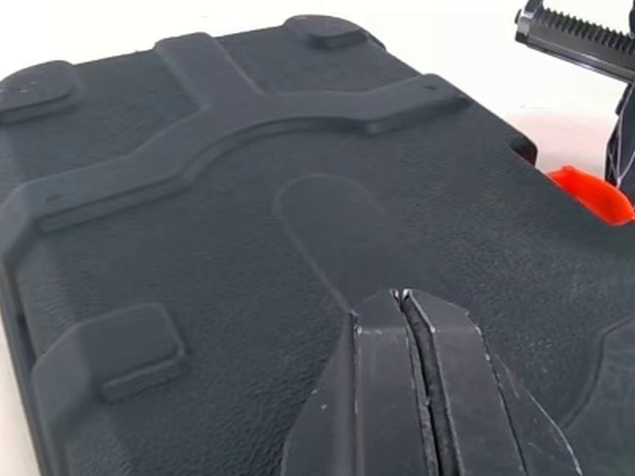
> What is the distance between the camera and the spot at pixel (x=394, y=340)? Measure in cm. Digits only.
7.3
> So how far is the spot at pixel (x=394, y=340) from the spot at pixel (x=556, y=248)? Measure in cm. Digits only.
8.4
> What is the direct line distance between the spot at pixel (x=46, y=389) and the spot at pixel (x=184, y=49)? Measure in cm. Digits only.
12.7
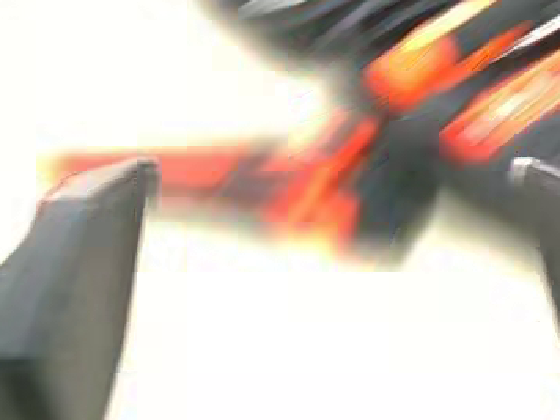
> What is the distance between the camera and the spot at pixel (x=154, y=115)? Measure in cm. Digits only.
24.6
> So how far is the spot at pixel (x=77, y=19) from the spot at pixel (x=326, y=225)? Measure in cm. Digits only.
21.9
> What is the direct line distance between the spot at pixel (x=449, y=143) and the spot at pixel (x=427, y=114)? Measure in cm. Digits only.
1.6
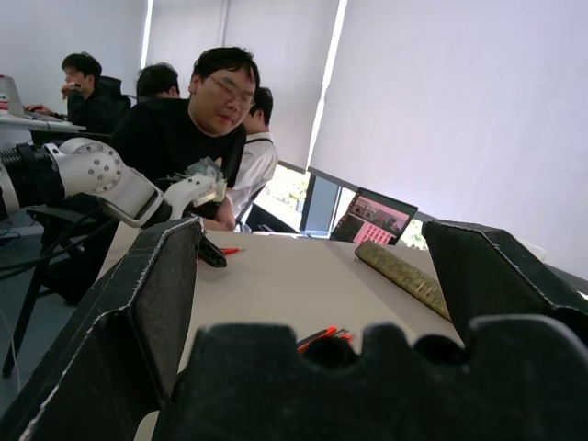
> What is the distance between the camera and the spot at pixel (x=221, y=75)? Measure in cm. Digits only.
89.4
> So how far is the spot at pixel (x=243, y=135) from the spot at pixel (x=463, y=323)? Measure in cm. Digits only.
97.8
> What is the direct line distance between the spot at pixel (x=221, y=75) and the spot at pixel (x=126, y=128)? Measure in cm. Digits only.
27.0
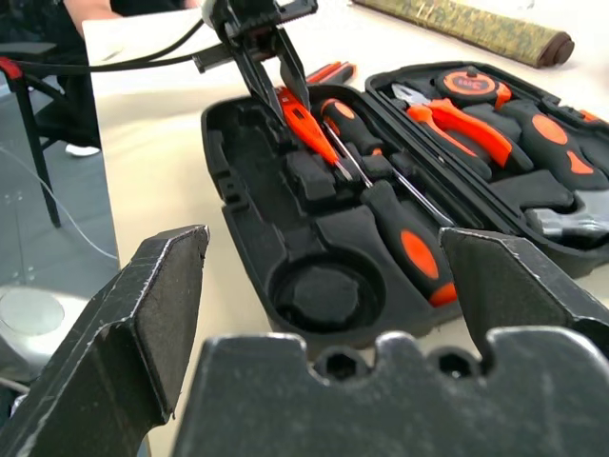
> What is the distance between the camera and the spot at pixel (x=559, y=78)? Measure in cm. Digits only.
42.5
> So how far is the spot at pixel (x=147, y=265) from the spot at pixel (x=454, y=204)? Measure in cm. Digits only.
20.6
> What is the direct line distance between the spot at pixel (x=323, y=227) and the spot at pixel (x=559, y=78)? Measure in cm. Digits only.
38.6
